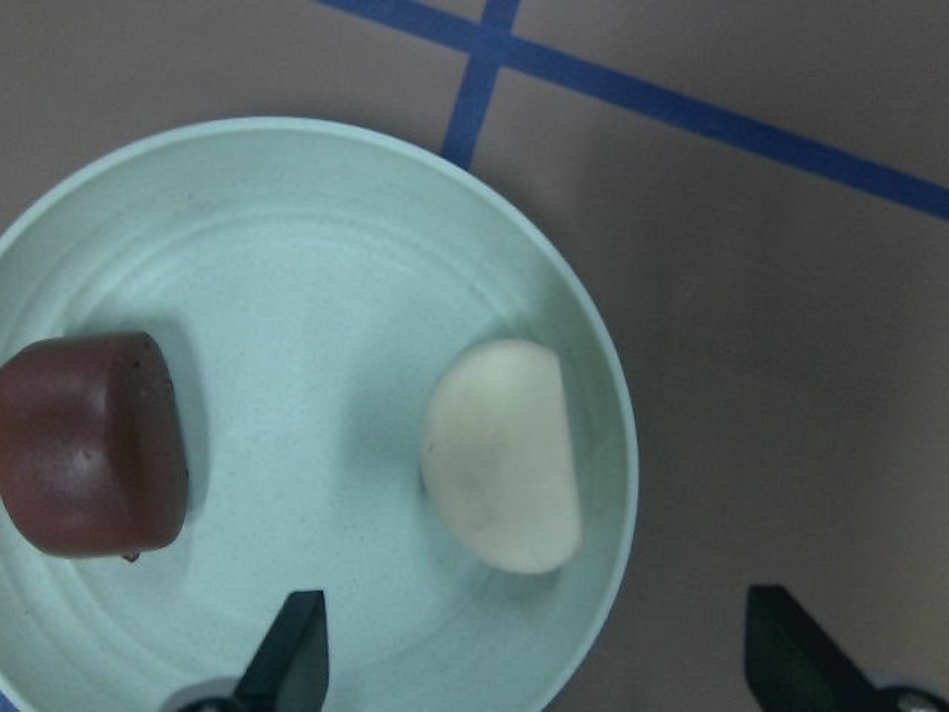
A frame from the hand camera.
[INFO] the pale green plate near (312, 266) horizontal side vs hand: Left.
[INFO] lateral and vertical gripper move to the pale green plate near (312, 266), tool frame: Left by 0.06 m, then up by 0.08 m.
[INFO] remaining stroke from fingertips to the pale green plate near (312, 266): 0.06 m.
